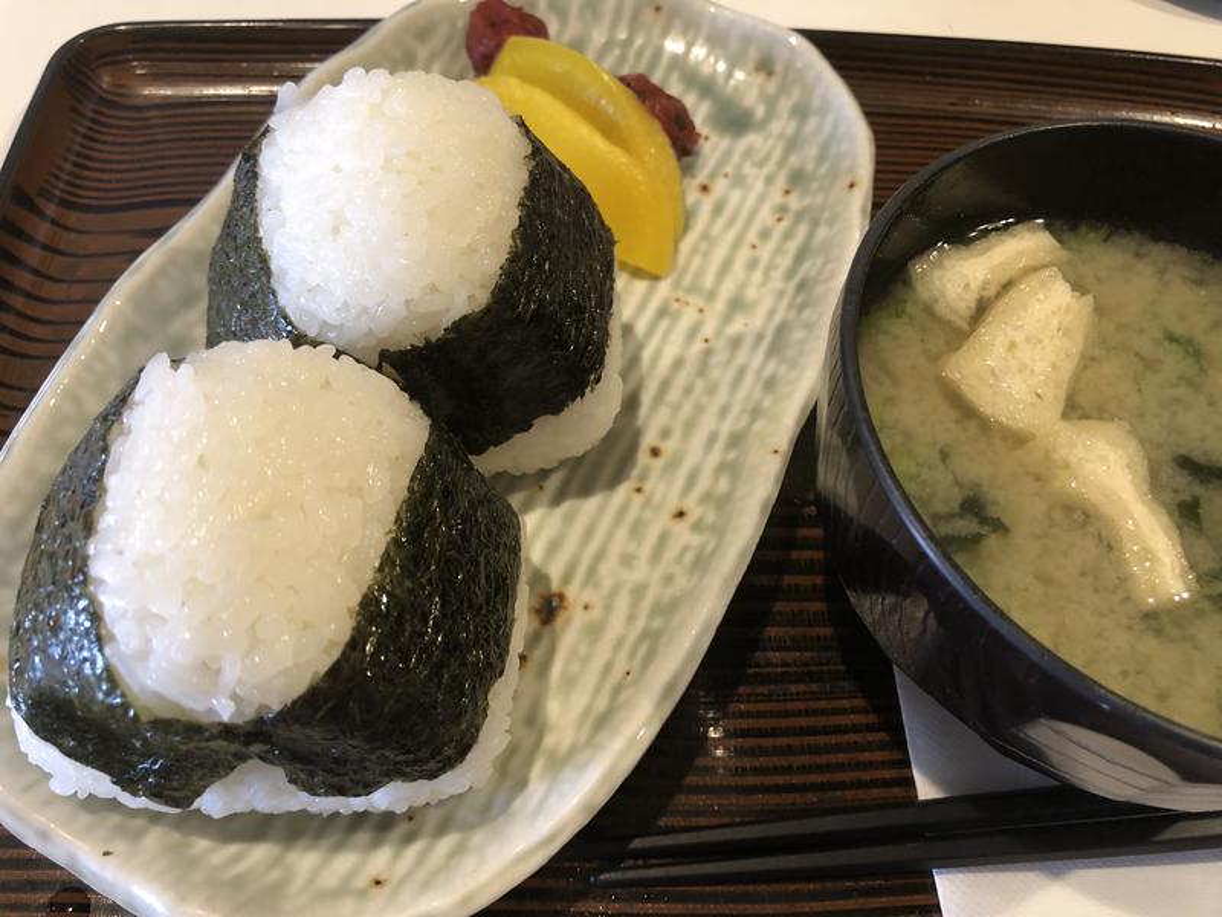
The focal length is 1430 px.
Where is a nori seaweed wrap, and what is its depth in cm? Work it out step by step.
Location: (349, 705)
Endpoints: (9, 664), (518, 631)
Apparent size = √((518 - 9)² + (664 - 631)²) = 510 px
Real size ≈ 7.4 cm
Depth = focal length · real size / apparent size = 1430 · 7.4 / 510 = 20.7 cm
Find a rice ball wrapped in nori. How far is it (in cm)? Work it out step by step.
Location: (266, 598)
Endpoints: (14, 616), (518, 580)
Apparent size = √((518 - 14)² + (616 - 580)²) = 505 px
Real size ≈ 7.3 cm
Depth = focal length · real size / apparent size = 1430 · 7.3 / 505 = 20.7 cm
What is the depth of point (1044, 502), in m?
0.211
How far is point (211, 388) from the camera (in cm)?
20.8
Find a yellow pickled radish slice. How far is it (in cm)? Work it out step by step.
Location: (596, 173)
Endpoints: (503, 75), (672, 262)
Apparent size = √((672 - 503)² + (262 - 75)²) = 252 px
Real size ≈ 5.1 cm
Depth = focal length · real size / apparent size = 1430 · 5.1 / 252 = 28.9 cm
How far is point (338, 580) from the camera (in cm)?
20.4
